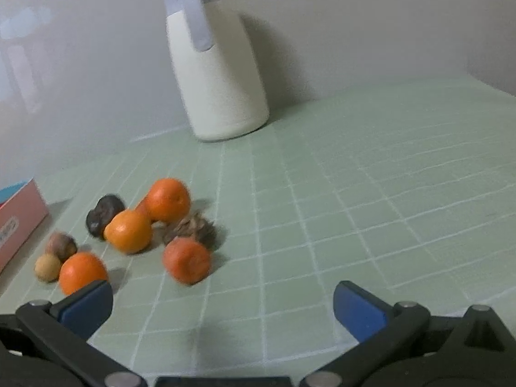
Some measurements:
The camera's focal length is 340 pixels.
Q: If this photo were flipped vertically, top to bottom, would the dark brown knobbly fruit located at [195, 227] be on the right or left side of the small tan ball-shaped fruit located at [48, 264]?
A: right
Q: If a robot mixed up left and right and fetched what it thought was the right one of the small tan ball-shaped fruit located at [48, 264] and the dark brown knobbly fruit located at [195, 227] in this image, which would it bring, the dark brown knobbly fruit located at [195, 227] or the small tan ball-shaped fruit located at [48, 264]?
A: the small tan ball-shaped fruit
